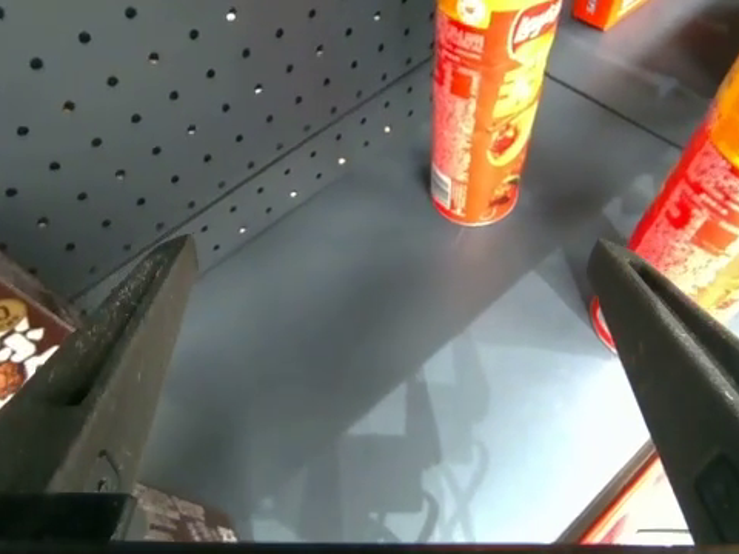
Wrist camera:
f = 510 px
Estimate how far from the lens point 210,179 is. 30.8 cm.
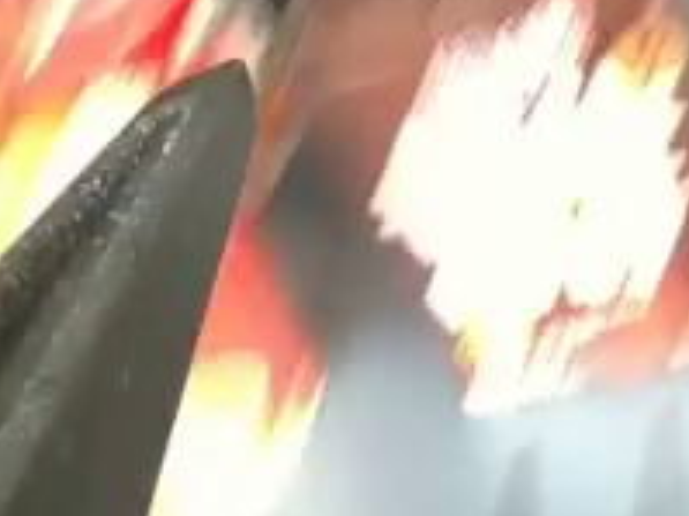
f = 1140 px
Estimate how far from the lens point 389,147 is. 25.8 cm.
